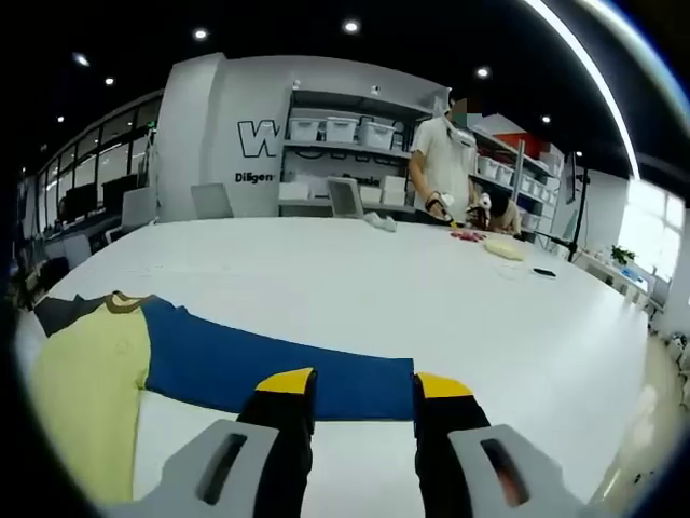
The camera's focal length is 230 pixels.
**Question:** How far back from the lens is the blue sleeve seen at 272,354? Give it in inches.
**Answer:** 9.5 inches

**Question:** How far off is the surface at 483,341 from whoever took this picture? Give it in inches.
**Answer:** 11.6 inches

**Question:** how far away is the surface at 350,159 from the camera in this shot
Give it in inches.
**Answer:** 94.7 inches

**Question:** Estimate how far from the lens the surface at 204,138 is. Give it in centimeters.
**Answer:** 169.1 centimeters

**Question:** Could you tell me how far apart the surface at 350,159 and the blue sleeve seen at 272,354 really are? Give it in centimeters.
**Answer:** 257.2 centimeters

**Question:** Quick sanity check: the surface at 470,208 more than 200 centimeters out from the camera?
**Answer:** no

